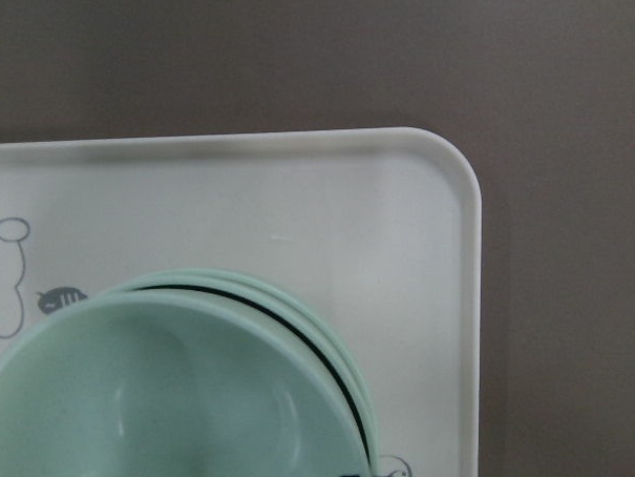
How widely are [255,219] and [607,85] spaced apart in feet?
0.549

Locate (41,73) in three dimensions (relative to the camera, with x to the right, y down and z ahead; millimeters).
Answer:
(-133, -80, 235)

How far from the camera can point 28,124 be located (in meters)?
0.238

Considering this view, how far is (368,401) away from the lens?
234mm

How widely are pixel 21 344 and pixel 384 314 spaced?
150mm

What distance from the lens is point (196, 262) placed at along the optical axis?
0.776 ft

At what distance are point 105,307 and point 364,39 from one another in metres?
0.158

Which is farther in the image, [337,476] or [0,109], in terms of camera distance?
[0,109]

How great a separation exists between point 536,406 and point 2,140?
291 mm

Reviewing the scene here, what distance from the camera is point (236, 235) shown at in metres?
0.233

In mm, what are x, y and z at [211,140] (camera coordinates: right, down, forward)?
(-49, -45, 225)

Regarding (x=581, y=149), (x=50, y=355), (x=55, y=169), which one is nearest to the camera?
(x=50, y=355)

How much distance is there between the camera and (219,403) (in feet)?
0.690

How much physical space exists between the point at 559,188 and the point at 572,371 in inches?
3.39

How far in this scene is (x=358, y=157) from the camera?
0.222 meters

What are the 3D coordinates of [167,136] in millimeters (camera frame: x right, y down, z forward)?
(-71, -49, 232)

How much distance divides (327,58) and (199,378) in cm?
15.3

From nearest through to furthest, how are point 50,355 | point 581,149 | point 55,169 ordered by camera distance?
point 50,355
point 581,149
point 55,169

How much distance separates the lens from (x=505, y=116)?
215 millimetres

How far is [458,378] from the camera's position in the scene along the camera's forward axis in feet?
0.750

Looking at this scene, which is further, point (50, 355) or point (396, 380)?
point (396, 380)

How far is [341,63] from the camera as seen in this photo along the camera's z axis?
0.219 m

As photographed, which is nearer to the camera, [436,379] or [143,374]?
[143,374]
